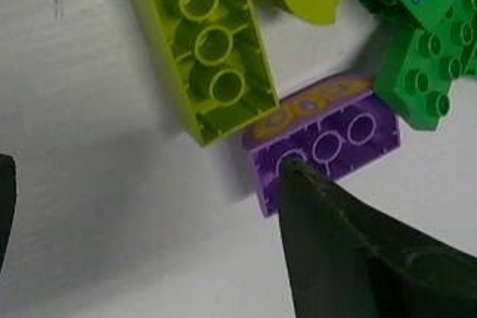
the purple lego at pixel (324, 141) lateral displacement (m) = 0.07 to the right
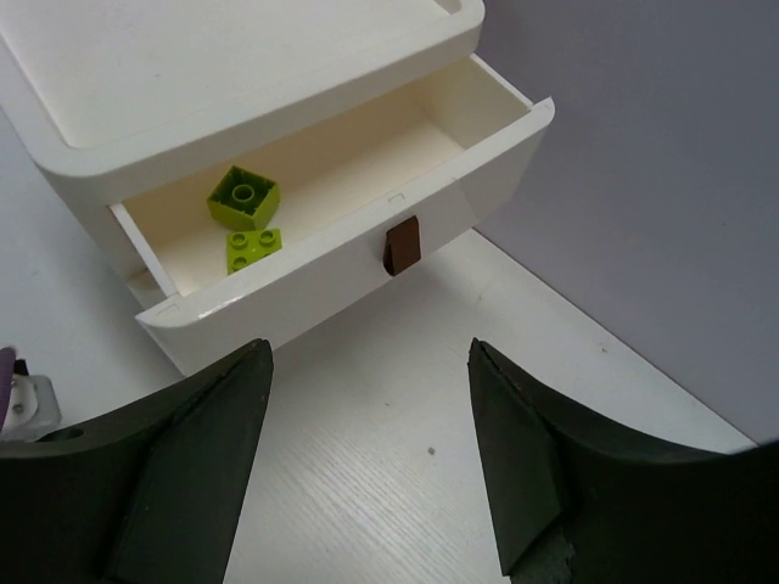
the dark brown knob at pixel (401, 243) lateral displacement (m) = 0.01 to the right
